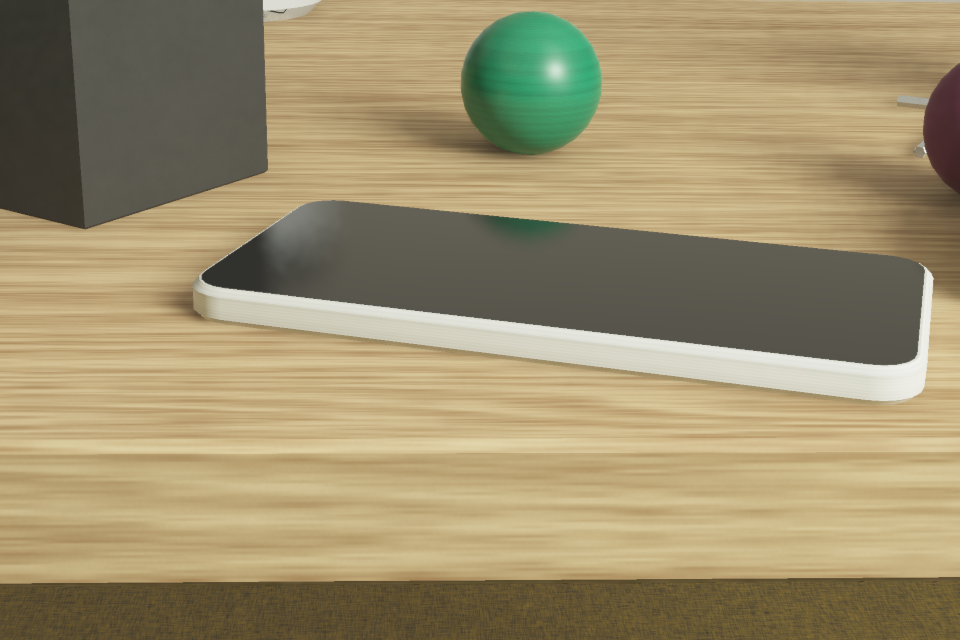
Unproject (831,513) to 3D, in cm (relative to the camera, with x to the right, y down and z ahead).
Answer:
(6.5, 3.6, 29.0)

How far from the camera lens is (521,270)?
1.142 ft

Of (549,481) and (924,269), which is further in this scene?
(924,269)

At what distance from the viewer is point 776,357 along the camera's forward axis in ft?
0.994

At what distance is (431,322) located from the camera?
1.052 feet

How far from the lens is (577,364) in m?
0.314

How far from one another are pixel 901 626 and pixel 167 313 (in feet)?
5.409

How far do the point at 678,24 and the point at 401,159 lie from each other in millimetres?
274

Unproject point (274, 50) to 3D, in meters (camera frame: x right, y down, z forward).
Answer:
(-0.083, -0.108, 0.631)

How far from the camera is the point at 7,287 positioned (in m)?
0.356

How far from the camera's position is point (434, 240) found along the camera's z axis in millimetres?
368

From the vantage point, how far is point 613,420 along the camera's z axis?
0.292 meters

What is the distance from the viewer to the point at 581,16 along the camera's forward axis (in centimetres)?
72.2

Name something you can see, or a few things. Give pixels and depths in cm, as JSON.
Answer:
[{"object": "ball", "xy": [531, 82], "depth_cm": 45.3}]

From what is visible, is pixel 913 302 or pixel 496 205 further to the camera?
pixel 496 205

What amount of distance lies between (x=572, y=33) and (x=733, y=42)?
22.2cm

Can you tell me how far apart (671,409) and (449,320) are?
0.167 feet

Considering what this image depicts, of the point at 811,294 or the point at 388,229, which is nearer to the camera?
the point at 811,294
